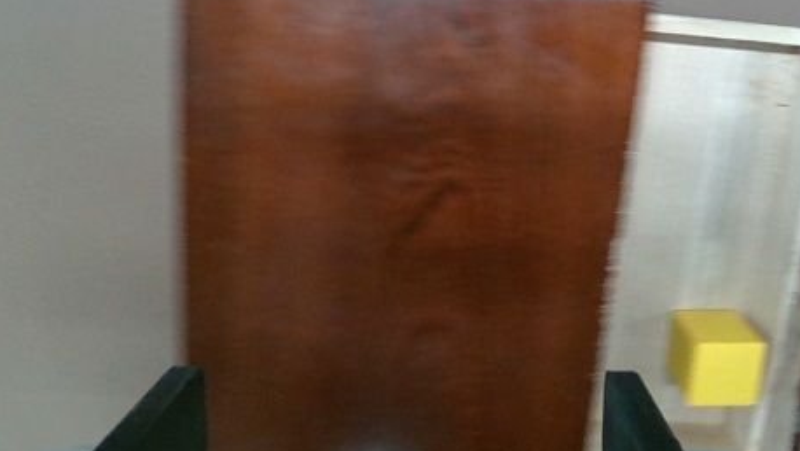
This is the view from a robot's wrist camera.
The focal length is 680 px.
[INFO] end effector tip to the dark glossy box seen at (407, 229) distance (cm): 23
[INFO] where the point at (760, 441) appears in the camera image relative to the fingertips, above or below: below
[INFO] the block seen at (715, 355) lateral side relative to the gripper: right
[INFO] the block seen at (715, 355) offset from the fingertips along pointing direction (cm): 29
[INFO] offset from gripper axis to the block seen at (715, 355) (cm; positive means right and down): (19, 12)
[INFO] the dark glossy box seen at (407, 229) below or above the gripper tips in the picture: above
